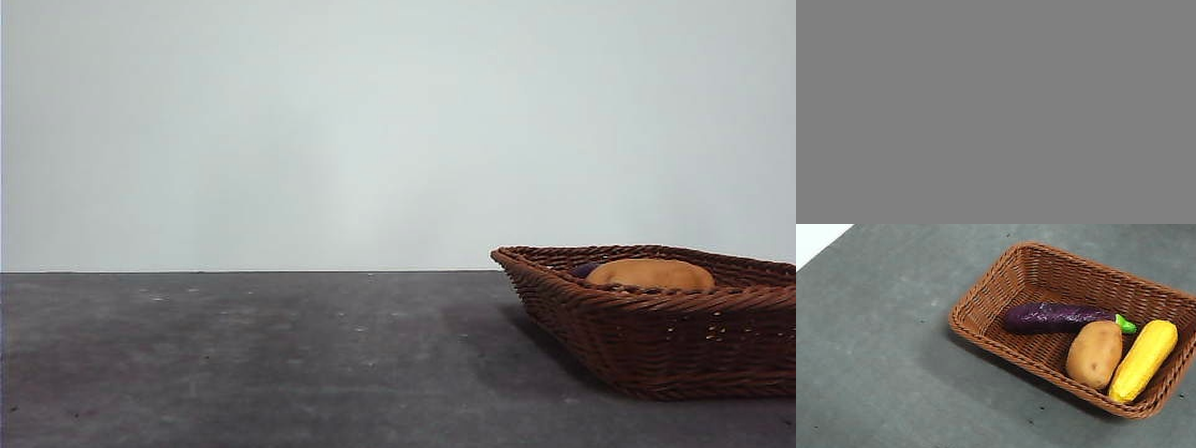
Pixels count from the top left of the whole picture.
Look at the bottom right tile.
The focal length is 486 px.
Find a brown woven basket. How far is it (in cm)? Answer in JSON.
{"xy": [1017, 281], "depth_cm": 72.5}
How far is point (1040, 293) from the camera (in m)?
0.728
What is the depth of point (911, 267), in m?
0.836
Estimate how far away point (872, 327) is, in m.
0.769
